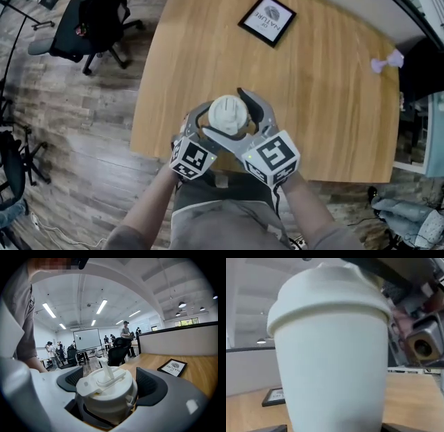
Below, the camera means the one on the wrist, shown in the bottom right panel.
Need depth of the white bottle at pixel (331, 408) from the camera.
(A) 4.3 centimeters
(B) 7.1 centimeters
(A)
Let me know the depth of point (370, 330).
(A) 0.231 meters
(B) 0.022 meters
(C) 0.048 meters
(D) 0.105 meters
(C)
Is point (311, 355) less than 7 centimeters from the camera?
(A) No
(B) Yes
(B)
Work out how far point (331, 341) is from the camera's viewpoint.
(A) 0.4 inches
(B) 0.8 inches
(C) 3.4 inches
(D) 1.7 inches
(D)
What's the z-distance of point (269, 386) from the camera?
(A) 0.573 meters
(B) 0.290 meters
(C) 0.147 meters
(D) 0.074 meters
(A)
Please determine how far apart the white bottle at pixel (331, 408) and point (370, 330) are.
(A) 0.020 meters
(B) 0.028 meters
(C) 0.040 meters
(C)
